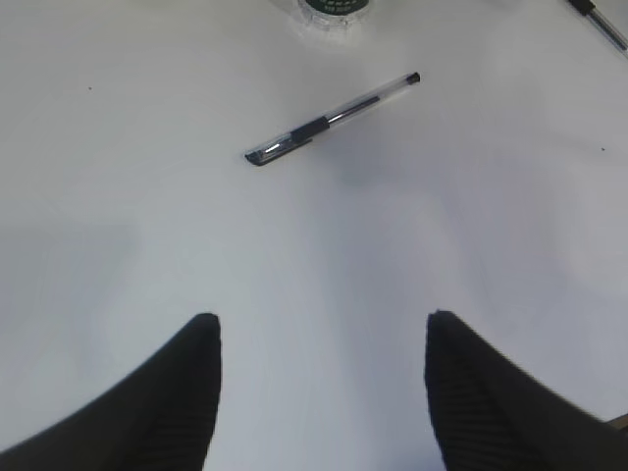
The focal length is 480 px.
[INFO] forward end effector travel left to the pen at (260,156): 255 millimeters
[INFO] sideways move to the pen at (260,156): left by 45 millimeters
